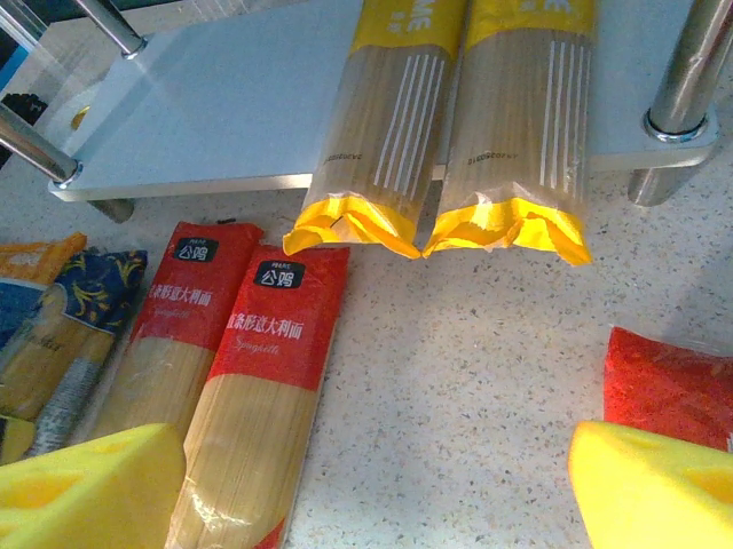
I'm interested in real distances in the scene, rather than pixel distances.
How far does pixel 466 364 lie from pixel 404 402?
0.046 metres

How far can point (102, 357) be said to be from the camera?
0.351 m

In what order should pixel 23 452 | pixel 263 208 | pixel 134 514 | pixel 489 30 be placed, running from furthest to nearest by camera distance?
pixel 263 208, pixel 23 452, pixel 489 30, pixel 134 514

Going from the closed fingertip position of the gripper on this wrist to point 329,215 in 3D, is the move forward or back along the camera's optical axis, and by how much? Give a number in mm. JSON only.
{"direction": "forward", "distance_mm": 161}

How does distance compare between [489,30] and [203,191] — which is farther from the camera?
[203,191]

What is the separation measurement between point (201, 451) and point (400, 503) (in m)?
0.128

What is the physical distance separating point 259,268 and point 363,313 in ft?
0.276

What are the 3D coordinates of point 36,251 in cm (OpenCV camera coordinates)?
(-29.3, -2.5, 39.1)

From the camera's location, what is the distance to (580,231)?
0.211m

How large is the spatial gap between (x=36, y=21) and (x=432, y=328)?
0.825 metres

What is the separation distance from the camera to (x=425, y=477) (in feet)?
0.865

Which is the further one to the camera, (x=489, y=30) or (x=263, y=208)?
(x=263, y=208)

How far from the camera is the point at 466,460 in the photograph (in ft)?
0.858

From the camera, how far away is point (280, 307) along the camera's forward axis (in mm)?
309

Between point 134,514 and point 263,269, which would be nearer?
point 134,514

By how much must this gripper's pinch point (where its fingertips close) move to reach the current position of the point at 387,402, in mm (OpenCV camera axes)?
(11, 45, 197)

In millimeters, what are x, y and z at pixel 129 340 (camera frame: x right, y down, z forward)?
(-183, 47, 342)

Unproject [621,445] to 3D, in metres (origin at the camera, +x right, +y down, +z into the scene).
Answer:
(0.044, 0.029, 0.077)

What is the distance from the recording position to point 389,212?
0.242 metres

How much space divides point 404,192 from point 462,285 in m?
0.094

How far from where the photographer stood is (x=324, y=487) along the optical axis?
277mm

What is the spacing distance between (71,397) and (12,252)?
16.0 centimetres

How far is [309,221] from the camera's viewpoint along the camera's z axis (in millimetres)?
257

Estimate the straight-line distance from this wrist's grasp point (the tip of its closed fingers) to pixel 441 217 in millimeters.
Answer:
160

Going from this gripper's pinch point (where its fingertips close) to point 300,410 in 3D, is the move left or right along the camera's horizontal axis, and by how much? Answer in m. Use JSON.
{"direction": "left", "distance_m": 0.044}

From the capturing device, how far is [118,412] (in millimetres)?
311

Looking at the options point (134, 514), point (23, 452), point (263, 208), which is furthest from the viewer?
point (263, 208)
